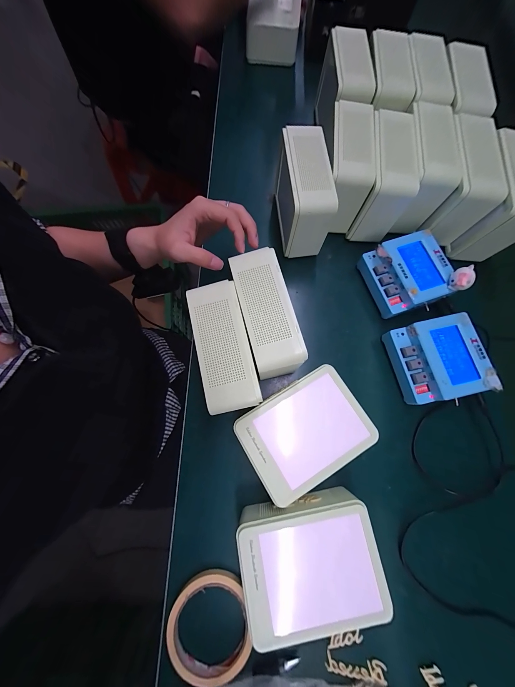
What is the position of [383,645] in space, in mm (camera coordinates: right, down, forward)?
(138, 333, 258)

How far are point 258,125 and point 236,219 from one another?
606 mm

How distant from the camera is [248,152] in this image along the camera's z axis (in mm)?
748

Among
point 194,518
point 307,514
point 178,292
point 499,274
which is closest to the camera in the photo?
point 307,514

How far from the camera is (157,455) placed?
0.41m

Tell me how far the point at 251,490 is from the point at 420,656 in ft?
0.80

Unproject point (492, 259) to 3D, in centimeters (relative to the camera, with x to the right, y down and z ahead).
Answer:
(40.4, -14.4, 40.2)

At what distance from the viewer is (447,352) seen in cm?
30.0

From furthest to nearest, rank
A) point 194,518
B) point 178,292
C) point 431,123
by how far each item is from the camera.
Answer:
point 178,292, point 431,123, point 194,518

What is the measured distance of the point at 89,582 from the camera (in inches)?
34.36

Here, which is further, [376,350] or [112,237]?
[376,350]

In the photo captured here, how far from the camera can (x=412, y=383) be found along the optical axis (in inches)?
11.98

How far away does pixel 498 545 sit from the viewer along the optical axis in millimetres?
296

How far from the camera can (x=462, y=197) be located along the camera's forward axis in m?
0.30

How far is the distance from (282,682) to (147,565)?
3.194 ft

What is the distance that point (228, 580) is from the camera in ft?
0.88

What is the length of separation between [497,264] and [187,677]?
0.71 m

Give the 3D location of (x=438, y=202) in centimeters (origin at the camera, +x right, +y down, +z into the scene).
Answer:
(25.1, -19.5, 32.4)

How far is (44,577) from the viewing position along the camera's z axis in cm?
84.2

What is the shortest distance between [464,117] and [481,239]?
0.561ft

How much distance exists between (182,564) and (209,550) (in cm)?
3.3

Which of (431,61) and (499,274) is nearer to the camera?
(431,61)

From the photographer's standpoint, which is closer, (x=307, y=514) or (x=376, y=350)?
(x=307, y=514)
